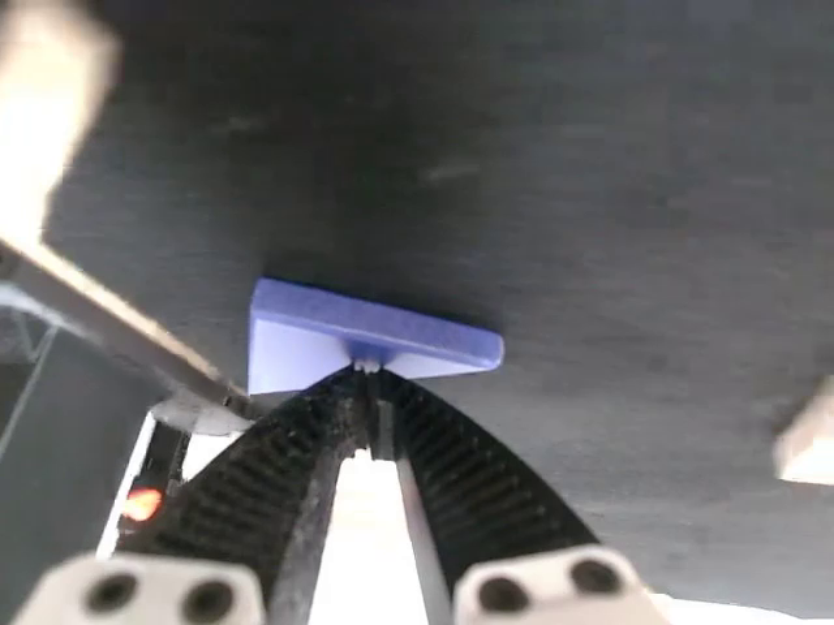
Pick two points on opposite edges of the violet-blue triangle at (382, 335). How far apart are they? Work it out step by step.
Real size ≈ 4.6 cm
Edge pixels: (249, 335), (501, 335)
Size in pixels = 501 − 249 = 252 px
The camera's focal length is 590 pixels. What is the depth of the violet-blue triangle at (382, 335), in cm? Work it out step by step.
Distance = focal length × real size ÷ size in pixels = 590 × 4.6 ÷ 252 = 10.8 cm
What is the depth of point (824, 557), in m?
0.276
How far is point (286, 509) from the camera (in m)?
0.089
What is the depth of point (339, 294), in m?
0.103
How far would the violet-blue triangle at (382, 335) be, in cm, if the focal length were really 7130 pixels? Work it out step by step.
Distance = focal length × real size ÷ size in pixels = 7130 × 4.6 ÷ 252 = 130.2 cm
